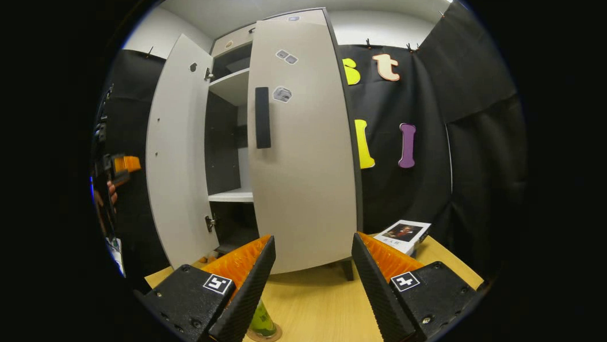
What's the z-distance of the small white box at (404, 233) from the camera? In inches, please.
17.3 in or so.
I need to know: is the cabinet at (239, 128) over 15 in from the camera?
Yes
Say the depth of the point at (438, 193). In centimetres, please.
It's roughly 75.4 cm from the lens.
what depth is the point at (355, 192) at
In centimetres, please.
37.5 cm from the camera.
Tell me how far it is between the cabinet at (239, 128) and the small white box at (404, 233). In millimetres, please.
approx 867 mm
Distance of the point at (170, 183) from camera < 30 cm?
No
